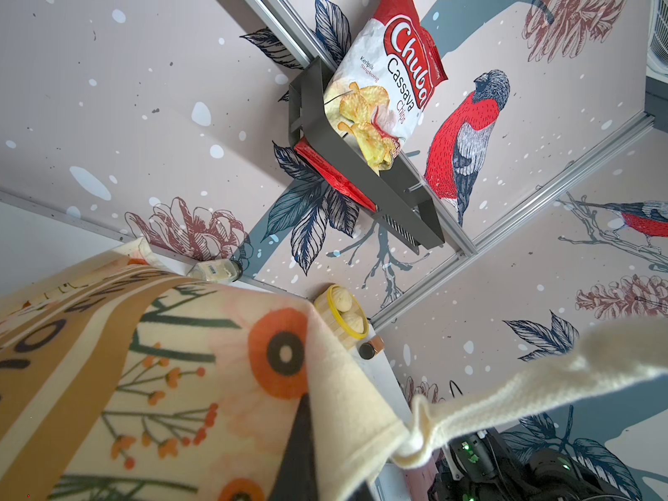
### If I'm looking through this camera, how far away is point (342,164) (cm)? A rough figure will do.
Roughly 37cm from the viewpoint.

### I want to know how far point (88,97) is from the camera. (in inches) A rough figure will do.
Maybe 14in.

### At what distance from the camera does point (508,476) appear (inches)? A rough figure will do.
Point (508,476) sits about 17in away.

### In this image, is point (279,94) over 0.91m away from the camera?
Nope.

